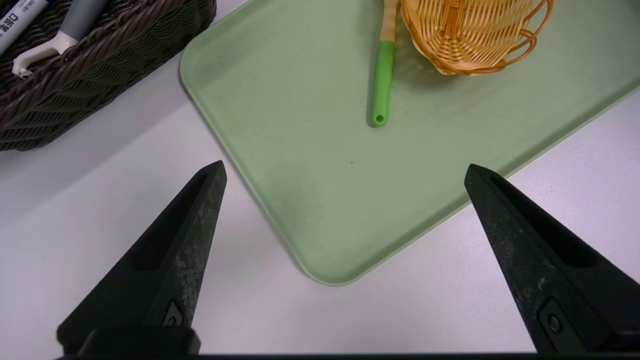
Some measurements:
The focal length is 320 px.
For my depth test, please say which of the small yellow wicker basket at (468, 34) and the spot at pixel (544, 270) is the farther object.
small yellow wicker basket at (468, 34)
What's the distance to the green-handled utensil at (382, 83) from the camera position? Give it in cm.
28.7
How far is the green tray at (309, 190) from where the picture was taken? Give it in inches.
11.6
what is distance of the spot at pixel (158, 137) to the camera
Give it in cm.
31.4
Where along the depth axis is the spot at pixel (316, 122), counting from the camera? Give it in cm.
30.1
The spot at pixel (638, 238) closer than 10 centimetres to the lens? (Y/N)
N
